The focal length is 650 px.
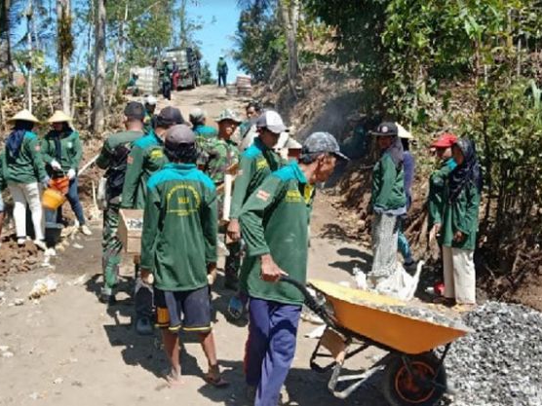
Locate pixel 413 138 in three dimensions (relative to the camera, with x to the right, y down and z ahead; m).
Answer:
(2.17, -0.98, 9.92)

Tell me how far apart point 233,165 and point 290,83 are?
583 inches

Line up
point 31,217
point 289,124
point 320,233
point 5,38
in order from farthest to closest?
1. point 289,124
2. point 5,38
3. point 320,233
4. point 31,217

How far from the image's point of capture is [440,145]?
6.89 meters

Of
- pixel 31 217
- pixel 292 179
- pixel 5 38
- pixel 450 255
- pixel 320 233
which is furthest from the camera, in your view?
pixel 5 38

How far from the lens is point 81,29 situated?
23.4m

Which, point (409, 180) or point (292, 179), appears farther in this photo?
point (409, 180)

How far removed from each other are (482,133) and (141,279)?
4.34 meters

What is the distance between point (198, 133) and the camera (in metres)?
7.12

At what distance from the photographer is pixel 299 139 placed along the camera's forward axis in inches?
678

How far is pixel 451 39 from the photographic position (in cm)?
957

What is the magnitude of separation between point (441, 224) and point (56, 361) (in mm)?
4009

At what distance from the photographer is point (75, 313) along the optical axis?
21.2 ft

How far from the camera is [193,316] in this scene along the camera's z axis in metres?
4.77

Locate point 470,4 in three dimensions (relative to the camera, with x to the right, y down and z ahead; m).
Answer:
(2.64, -2.64, 8.65)

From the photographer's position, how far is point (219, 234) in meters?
8.79

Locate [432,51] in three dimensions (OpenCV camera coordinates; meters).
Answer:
(2.50, -2.36, 10.12)

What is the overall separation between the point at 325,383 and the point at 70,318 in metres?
2.70

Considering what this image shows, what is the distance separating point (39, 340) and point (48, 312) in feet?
2.43

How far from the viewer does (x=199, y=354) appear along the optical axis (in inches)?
220

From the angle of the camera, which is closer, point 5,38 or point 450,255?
point 450,255

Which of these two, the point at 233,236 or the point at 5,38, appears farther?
the point at 5,38

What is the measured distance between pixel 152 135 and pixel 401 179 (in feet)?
9.29
